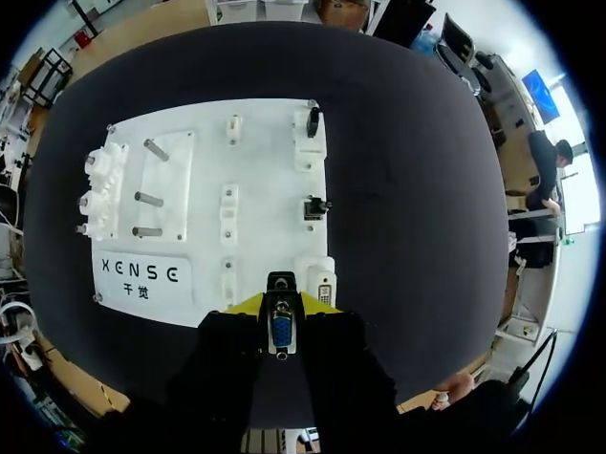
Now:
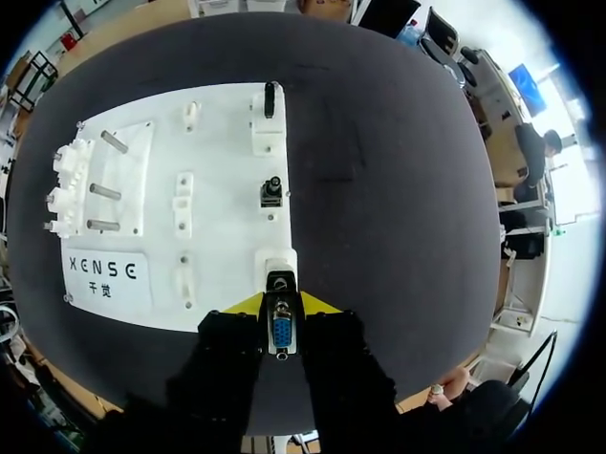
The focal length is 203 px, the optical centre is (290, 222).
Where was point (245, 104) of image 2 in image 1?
[286, 121]
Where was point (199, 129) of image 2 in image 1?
[242, 142]
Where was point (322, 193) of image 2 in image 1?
[355, 207]
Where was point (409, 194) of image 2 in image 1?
[430, 208]
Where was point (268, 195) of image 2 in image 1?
[315, 212]
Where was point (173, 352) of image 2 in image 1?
hidden
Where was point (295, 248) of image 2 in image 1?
[332, 256]
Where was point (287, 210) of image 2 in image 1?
[324, 222]
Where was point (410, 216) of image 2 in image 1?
[430, 229]
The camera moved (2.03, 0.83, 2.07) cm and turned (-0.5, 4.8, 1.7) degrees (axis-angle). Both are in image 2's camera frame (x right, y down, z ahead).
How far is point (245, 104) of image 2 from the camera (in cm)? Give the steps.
Match in image 1: (286, 121)
Lens distortion: too large to triangulate
Estimated depth: about 17.9 cm
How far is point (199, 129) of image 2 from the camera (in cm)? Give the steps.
Match in image 1: (242, 142)
Lens distortion: too large to triangulate
Estimated depth: about 16.9 cm
